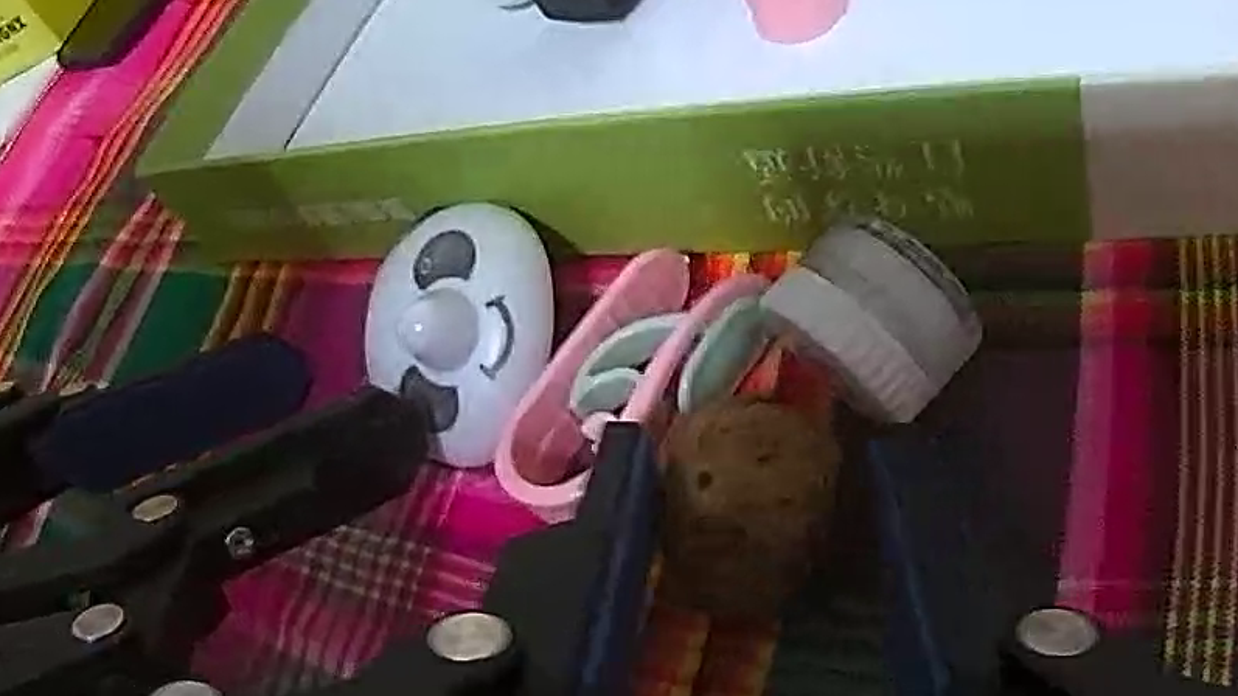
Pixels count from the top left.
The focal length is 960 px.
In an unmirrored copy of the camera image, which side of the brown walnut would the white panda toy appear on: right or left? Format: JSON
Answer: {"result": "left"}
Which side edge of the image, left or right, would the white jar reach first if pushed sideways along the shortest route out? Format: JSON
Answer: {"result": "right"}
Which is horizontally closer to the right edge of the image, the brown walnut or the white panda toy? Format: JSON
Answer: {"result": "the brown walnut"}
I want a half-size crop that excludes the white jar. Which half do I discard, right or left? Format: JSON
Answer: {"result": "right"}
